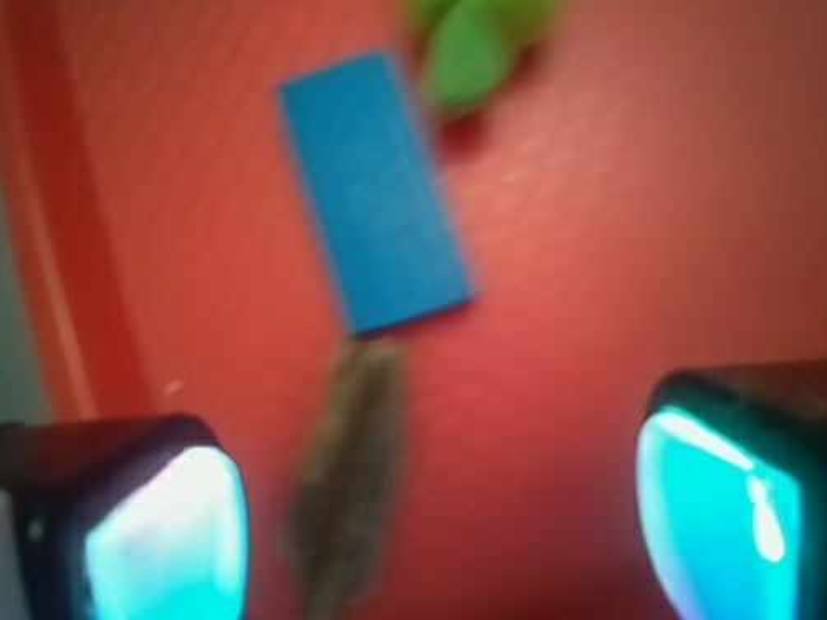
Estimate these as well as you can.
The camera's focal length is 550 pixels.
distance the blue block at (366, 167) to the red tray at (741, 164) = 3.7 in
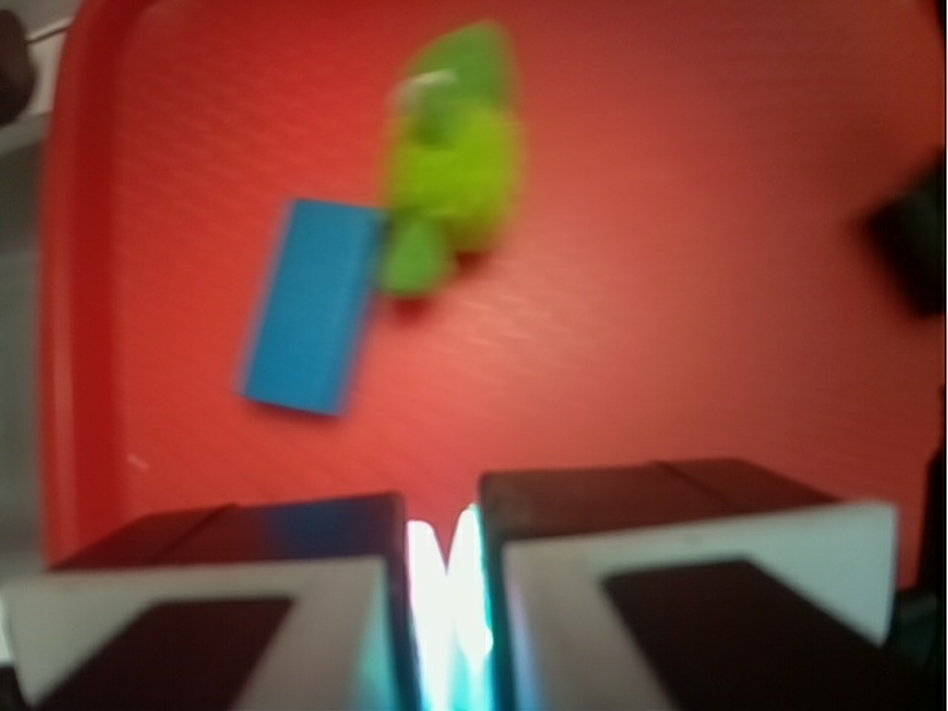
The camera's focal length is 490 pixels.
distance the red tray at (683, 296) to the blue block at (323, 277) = 4.5 in
